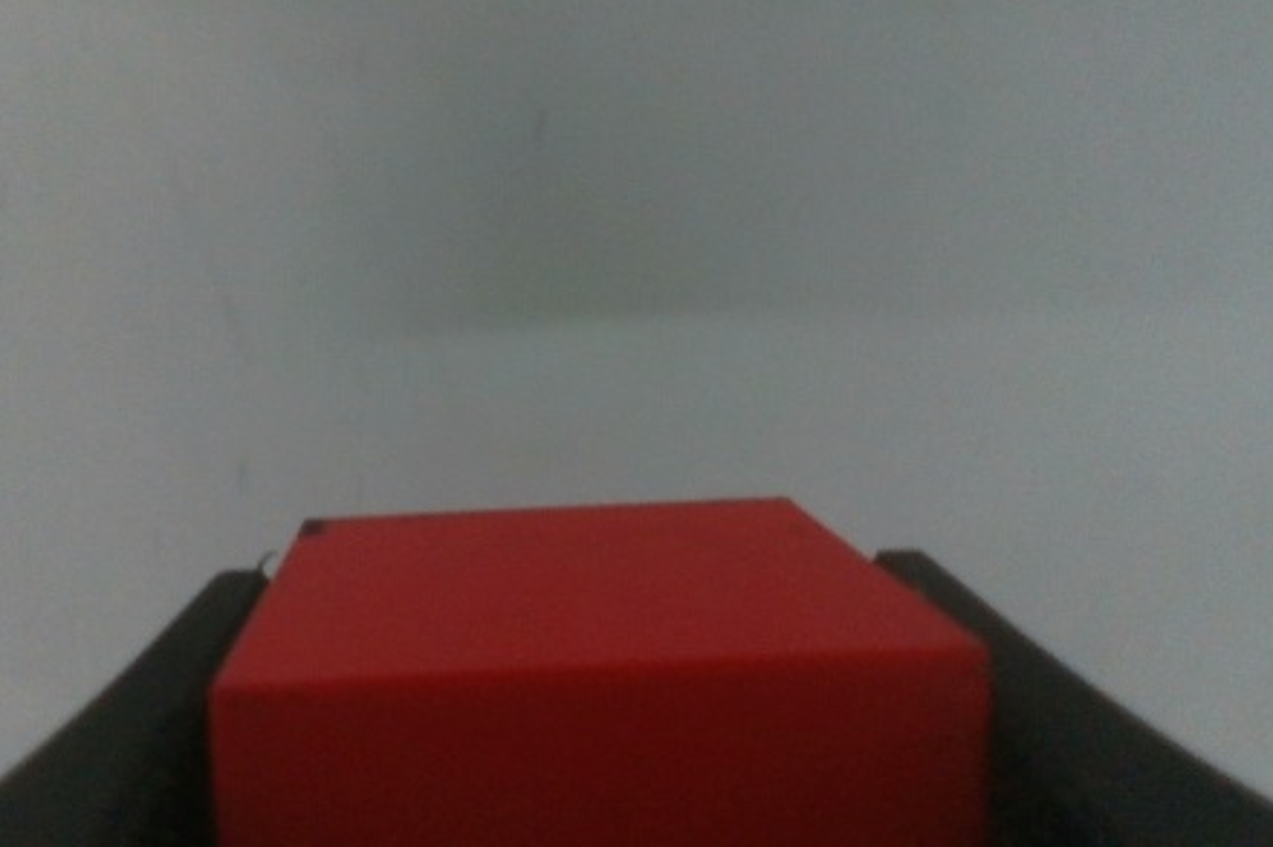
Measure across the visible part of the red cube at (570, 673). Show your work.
Real size ≈ 5.4 cm
Edges: (221, 673), (985, 673)
Size in pixels = 985 - 221 = 764 px
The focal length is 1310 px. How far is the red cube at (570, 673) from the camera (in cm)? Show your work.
Depth = focal length × real size / size in pixels = 1310 × 5.4 / 764 = 9.3 cm
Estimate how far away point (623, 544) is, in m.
0.123
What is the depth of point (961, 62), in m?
0.216
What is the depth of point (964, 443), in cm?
21.6
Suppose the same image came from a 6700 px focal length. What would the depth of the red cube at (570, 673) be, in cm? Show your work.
Depth = focal length × real size / size in pixels = 6700 × 5.4 / 764 = 47.4 cm
